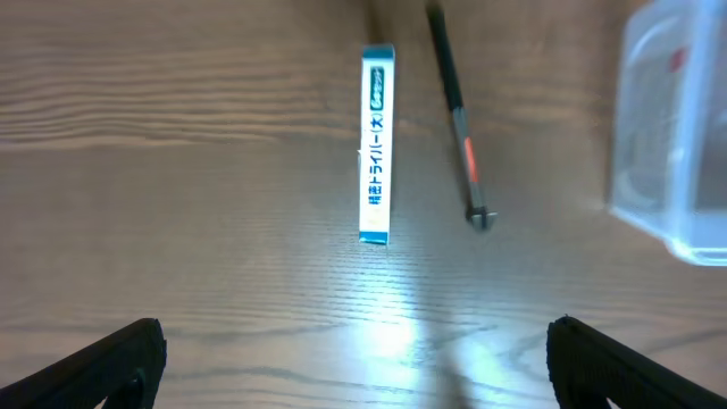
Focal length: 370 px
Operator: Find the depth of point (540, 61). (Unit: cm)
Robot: 30.5
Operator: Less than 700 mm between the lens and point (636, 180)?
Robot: Yes
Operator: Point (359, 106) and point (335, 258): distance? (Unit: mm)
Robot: 142
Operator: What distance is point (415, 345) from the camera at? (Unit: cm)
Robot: 36.2
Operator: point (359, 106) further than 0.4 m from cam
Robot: No
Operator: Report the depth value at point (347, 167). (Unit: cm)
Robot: 33.4
